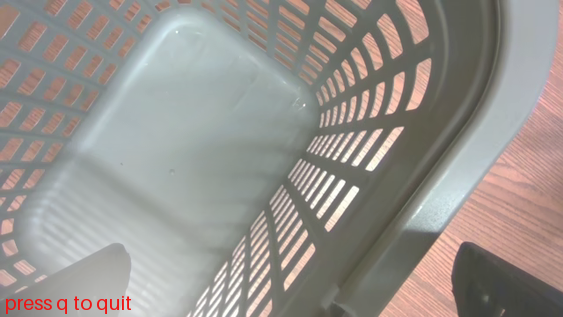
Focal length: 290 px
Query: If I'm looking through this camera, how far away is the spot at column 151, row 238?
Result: I'd estimate 34.6 cm.
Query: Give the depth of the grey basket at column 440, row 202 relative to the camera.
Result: Approximately 9.9 cm.
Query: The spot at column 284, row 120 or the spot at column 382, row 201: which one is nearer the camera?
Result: The spot at column 382, row 201, it seems.
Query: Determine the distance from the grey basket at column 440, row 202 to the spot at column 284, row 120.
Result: Around 26.1 cm, point to point.
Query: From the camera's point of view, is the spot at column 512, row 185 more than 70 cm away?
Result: no
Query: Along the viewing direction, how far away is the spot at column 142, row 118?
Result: About 34.2 cm.
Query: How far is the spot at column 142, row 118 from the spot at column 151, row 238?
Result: Around 14.6 cm, point to point.
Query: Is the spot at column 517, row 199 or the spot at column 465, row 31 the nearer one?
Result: It looks like the spot at column 465, row 31 is nearer.
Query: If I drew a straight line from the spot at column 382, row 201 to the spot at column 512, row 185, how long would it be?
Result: 38.8 cm
